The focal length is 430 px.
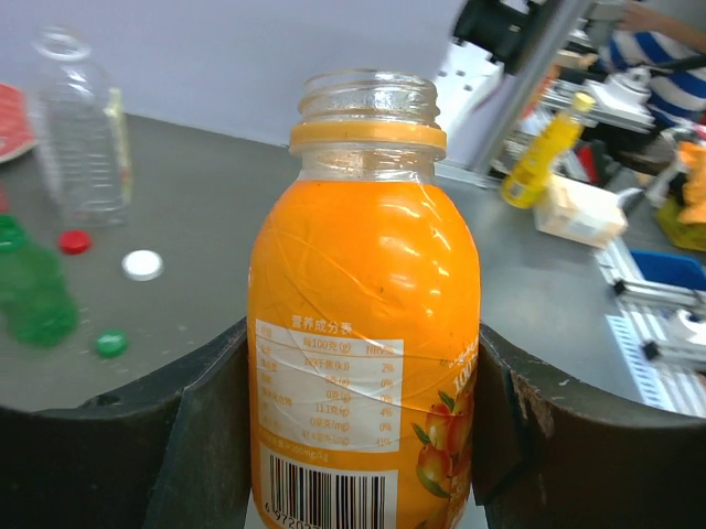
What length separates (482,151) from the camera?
0.837 meters

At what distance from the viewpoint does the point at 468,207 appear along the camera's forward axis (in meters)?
0.796

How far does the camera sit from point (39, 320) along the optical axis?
16.15 inches

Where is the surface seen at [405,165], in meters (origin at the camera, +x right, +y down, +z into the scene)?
(0.011, -0.023, 0.101)

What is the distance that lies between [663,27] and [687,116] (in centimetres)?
45.2

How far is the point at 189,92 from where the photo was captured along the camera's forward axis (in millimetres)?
745

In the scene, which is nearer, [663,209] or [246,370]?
[246,370]

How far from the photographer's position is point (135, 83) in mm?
730

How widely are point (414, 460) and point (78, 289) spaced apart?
521mm

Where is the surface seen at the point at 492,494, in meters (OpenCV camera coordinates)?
(0.032, 0.054, 0.101)

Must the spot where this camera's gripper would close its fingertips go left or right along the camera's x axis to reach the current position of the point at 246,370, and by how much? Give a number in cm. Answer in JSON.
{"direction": "left", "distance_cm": 3.1}

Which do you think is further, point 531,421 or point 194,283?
point 194,283

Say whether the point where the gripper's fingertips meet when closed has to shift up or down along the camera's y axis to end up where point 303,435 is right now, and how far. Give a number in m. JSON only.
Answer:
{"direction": "down", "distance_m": 0.019}

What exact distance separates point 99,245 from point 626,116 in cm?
136.0

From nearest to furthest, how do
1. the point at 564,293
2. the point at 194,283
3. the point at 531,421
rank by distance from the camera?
the point at 531,421 → the point at 194,283 → the point at 564,293

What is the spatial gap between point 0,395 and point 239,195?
38.0 centimetres

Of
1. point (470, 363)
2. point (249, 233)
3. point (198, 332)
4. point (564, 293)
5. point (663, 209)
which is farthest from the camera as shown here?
point (663, 209)

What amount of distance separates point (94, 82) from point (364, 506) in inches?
19.88

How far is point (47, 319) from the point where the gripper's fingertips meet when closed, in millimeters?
409

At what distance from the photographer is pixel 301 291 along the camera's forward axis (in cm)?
9.2

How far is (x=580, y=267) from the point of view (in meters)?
0.772

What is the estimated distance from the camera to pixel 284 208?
0.329 feet

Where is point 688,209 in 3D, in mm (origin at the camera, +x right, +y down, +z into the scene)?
(1782, -299, 2298)

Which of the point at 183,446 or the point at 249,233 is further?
the point at 249,233

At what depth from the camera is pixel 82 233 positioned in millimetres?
530

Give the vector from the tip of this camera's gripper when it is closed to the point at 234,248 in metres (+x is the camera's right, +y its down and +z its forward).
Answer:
(-0.172, -0.042, 0.444)

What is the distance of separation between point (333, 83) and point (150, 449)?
3.27 inches
